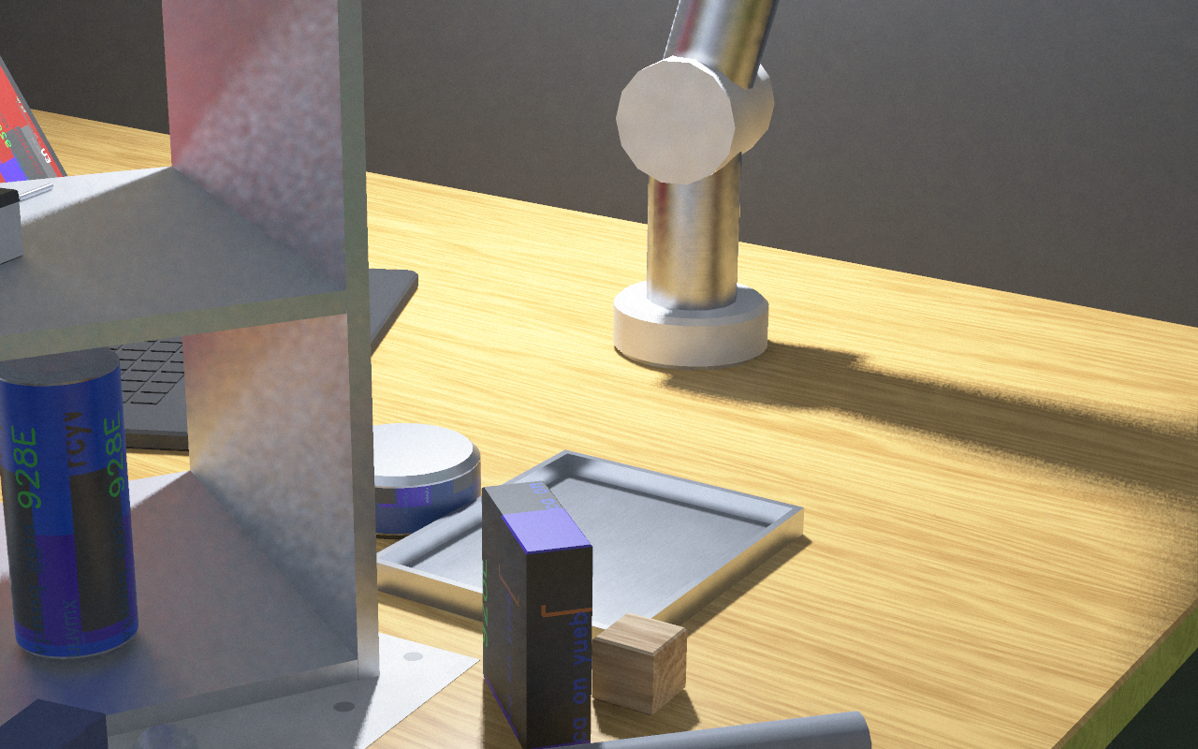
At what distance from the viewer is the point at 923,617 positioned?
0.93 metres

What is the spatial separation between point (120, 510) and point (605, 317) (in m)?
0.58

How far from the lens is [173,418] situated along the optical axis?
1136 millimetres

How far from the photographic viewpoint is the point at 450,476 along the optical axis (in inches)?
39.57

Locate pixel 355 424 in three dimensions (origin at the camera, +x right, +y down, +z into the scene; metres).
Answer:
(-0.102, 0.021, 0.824)

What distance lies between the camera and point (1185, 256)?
1358 millimetres

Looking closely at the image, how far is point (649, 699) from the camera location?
32.79 inches

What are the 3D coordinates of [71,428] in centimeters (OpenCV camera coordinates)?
(-21.9, 2.2, 81.6)

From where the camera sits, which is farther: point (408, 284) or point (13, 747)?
point (408, 284)

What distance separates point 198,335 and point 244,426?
0.246 feet

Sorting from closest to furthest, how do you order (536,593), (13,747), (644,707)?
(13,747)
(536,593)
(644,707)

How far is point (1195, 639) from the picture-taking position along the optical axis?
0.96 metres

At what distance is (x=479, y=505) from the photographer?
1.02 meters

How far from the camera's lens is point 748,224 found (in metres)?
1.56

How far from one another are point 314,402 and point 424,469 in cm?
15.3

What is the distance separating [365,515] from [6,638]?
0.18 m
